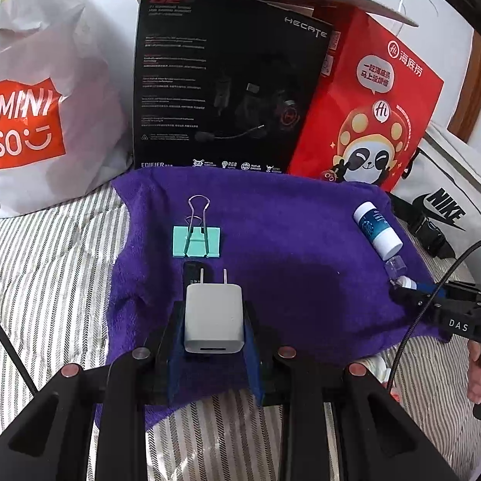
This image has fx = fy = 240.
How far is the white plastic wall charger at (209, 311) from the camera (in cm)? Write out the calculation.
Physical span ≈ 2.6 cm
Opposite edges: (185, 311), (243, 311)
Span in pixels = 243 − 185 = 58 px
Depth = focal length × physical span ÷ span in pixels = 240 × 2.6 ÷ 58 = 10.8 cm
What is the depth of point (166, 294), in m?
0.178
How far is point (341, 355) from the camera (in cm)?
16.6
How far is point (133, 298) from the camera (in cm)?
14.2
